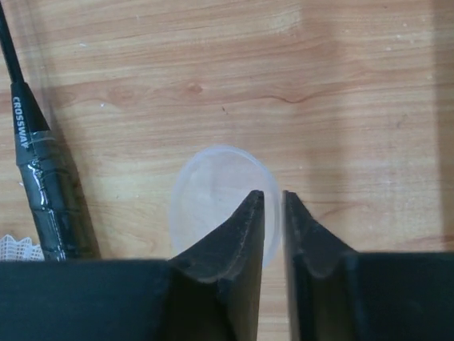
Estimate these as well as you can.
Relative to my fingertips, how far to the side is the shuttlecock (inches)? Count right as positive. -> -7.1
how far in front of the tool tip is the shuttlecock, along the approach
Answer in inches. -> 0.8
